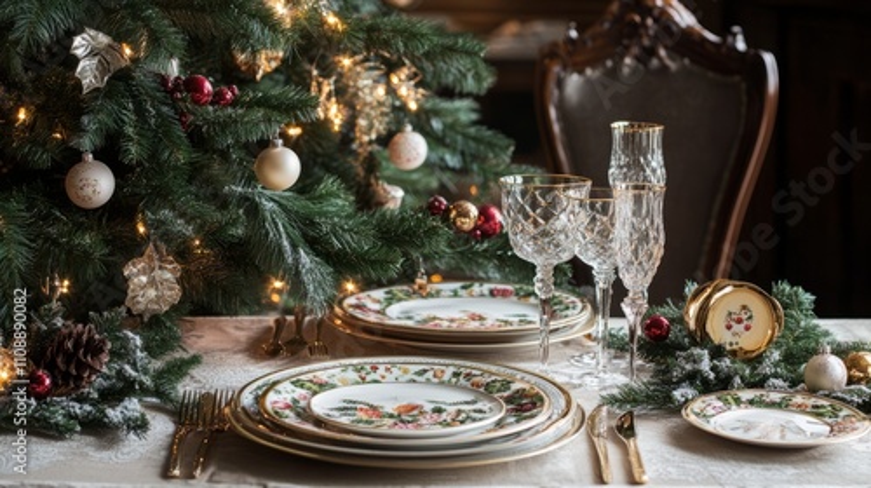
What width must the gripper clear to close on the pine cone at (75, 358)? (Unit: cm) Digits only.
5
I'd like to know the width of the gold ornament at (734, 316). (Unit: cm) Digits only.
9
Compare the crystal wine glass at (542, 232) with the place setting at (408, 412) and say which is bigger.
place setting
